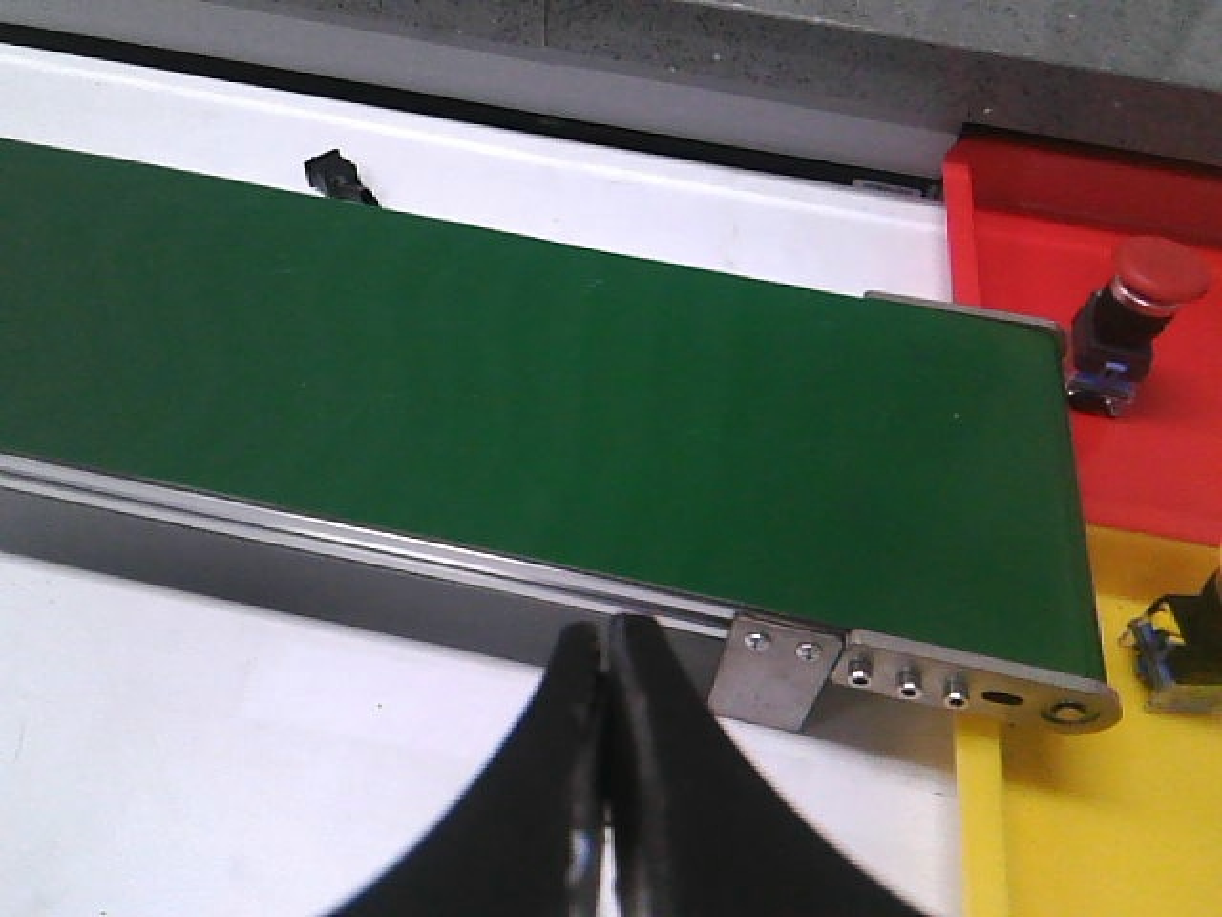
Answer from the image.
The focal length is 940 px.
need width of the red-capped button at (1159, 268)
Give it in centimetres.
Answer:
3.5 centimetres
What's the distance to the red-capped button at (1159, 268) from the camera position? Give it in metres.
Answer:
0.377 metres
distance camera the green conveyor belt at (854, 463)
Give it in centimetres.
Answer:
31.6 centimetres
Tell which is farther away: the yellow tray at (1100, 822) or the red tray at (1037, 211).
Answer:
the red tray
